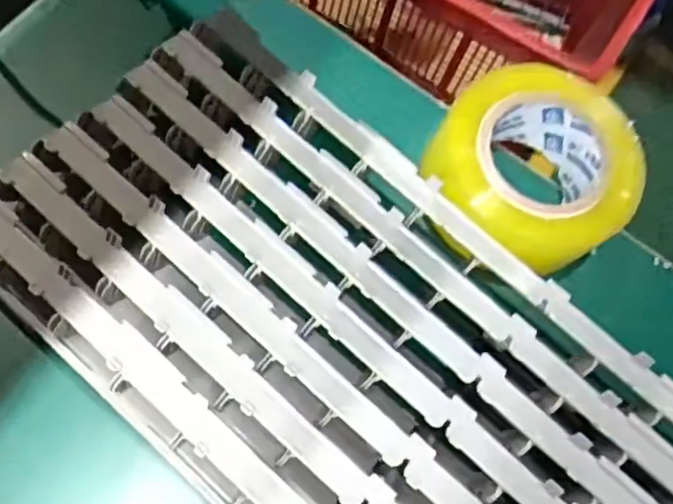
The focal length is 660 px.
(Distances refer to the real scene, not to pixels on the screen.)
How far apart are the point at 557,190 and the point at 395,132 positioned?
12.6 cm

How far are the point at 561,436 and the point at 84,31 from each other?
1.358 feet

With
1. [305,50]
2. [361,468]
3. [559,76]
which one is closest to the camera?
[361,468]

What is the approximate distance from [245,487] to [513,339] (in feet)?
0.582

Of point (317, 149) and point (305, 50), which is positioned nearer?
point (317, 149)

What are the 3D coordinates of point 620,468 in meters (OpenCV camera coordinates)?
(0.158, 0.122, 0.383)

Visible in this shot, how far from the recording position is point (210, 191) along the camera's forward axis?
1.299 feet

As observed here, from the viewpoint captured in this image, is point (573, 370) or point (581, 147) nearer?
point (573, 370)

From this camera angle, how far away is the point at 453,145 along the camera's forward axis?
1.486ft

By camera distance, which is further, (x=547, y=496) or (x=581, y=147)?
(x=581, y=147)

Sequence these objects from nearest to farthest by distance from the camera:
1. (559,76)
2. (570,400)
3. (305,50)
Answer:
(570,400) → (559,76) → (305,50)

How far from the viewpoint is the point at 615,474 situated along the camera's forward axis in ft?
1.245

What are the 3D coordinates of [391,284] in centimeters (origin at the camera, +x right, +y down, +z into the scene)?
(3.2, 2.0, 39.6)

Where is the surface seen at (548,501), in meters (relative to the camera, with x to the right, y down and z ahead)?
(0.114, 0.136, 0.364)

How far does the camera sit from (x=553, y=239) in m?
0.429

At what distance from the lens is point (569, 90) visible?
0.475 meters

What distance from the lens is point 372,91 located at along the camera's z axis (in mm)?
523

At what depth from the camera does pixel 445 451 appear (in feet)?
1.195

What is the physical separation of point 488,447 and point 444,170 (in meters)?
0.182

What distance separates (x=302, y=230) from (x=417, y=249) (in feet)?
0.231

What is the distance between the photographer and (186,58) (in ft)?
1.387

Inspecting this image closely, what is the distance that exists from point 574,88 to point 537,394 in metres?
0.210

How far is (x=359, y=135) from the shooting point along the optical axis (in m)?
0.430
